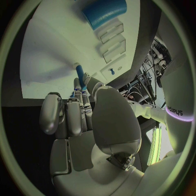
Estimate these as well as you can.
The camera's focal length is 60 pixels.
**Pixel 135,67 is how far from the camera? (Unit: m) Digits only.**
0.315

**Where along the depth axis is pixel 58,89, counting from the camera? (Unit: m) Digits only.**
0.188

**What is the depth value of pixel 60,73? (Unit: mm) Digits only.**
132

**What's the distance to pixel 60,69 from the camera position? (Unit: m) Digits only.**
0.121

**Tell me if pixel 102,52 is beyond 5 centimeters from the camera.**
yep

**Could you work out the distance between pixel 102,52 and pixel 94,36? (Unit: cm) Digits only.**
3.7

